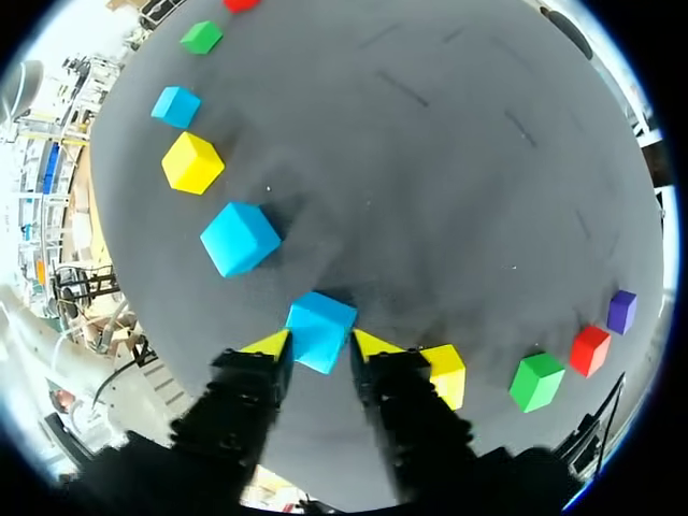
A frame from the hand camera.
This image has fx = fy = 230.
How far apart are pixel (515, 169) and the held blue cube at (319, 331) in real space, point to point? Tell me briefly. Around 0.152 m, point to point.
how far away is the held blue cube at (319, 331) from the camera in this shot
Tell me briefly. Around 0.105 m.
Work out how far pixel (185, 344) is from the camera's viewpoint. Answer in a sentence. I'd estimate 0.166 m.
